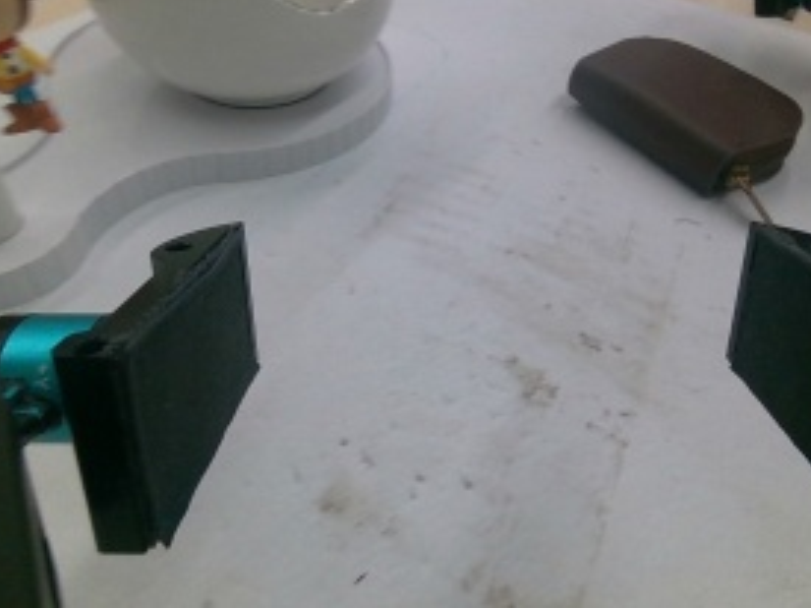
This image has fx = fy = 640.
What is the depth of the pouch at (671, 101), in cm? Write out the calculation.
Real span ~ 11.0 cm
Edge pixels: (592, 54), (779, 166)
Apparent span = sqrt((779 - 592)**2 + (166 - 54)**2) = 218 px
Depth = focal length * real span / apparent span = 640 * 11.0 / 218 = 32.3 cm
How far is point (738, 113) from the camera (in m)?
0.315
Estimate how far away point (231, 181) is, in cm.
27.5
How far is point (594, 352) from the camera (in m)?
0.229
